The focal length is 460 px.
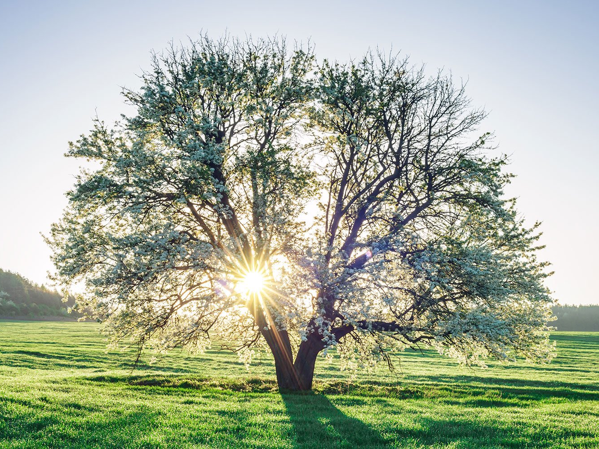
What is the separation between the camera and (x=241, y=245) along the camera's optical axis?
61.1ft

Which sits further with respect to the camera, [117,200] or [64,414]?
[117,200]

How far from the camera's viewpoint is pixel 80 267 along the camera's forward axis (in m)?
18.5

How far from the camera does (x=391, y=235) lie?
726 inches

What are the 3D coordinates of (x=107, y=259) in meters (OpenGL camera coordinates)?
(-7.56, -1.39, -18.39)

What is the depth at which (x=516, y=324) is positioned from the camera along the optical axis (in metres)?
18.2

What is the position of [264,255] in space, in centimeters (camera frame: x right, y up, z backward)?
(-143, -127, -1873)

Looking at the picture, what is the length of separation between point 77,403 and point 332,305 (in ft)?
31.5

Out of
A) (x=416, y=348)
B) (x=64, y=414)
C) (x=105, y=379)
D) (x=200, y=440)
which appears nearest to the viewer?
(x=200, y=440)

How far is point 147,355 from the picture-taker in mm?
46463

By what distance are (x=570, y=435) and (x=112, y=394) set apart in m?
16.1

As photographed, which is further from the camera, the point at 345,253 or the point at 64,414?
the point at 345,253

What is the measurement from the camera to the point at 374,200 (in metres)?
20.1

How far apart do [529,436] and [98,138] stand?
722 inches

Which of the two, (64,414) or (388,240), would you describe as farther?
(388,240)

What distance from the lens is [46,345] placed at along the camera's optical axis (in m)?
50.7

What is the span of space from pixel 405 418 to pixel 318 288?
5.47 metres

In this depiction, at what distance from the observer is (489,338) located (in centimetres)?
1703

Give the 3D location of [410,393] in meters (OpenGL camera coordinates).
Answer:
(5.45, -8.29, -22.03)

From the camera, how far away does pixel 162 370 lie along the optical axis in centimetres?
3513

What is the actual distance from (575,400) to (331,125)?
17.9 meters

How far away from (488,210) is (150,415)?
1539 cm

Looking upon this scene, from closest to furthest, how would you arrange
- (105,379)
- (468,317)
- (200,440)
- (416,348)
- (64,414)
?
(200,440) < (64,414) < (468,317) < (416,348) < (105,379)
